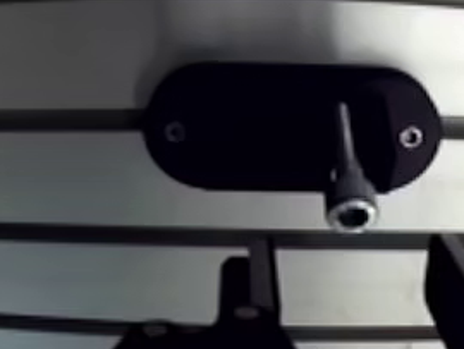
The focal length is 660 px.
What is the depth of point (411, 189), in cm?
24.7
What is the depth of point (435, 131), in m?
0.223
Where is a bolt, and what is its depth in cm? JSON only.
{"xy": [349, 189], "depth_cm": 19.2}
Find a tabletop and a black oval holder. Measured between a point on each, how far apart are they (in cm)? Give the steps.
Tabletop: pixel (28, 54), depth ≈ 22.5 cm
Black oval holder: pixel (234, 126), depth ≈ 22.4 cm
Difference in the image plane ≈ 7.9 cm
Depth difference = 22.5 - 22.4 = 0.1 cm
Straight-line distance = √(difference in the image plane² + depth difference²) = √(7.9² + 0.1²) = 7.9 cm
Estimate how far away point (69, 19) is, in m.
0.219
